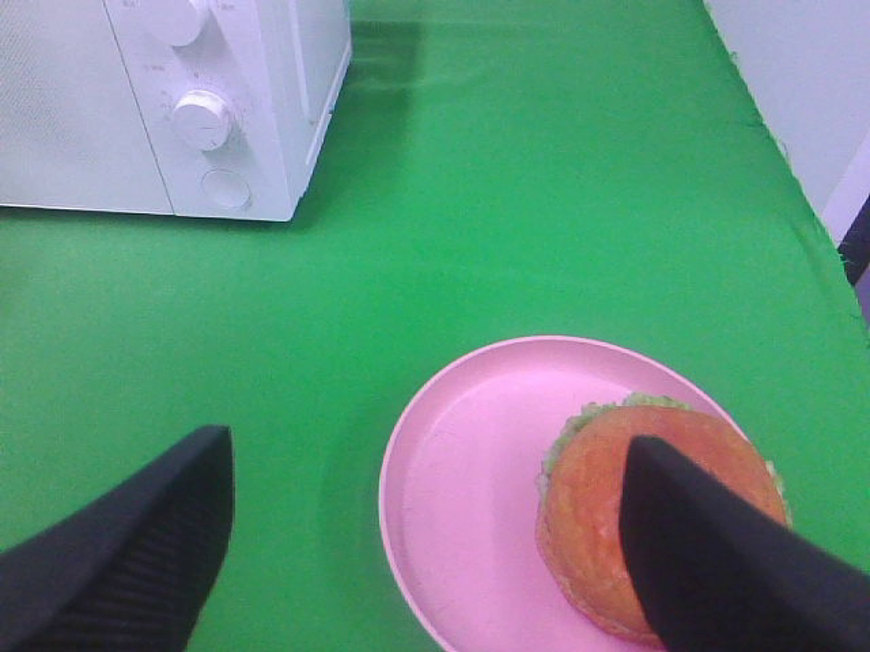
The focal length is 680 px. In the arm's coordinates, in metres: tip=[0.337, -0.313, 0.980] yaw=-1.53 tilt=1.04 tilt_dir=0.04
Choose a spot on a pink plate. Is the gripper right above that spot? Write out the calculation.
Pink plate: at (462, 476)
Spot straight below the gripper: below the picture
Offset right in the picture ~ 0.023 m
Offset up in the picture ~ 0.106 m
Picture right, in the arm's axes = (cos(yaw), sin(yaw)) = (cos(-1.53), sin(-1.53)) = (0.041, -0.999)
Picture up, in the arm's axes = (-sin(yaw), cos(yaw)) = (0.999, 0.041)
Move = offset right * picture right + offset up * picture up = 0.023 * (0.041, -0.999) + 0.106 * (0.999, 0.041) = (0.107, -0.019) m
New position = tip + move = (0.337, -0.313) + (0.107, -0.019) = (0.444, -0.332) m
Length of the move = sqrt(0.107**2 + (-0.019)**2) = 0.109 m
Lined up (within 0.02 m)? 0.109 >= 0.02, so no
